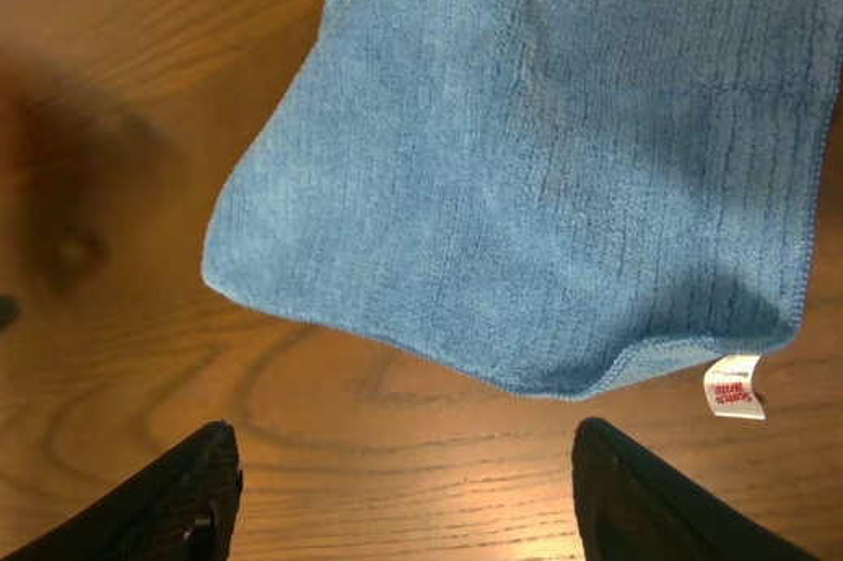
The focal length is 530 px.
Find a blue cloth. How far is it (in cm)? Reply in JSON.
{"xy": [518, 200], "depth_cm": 25.1}
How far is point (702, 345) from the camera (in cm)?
19.8
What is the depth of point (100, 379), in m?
0.388
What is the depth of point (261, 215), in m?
0.309
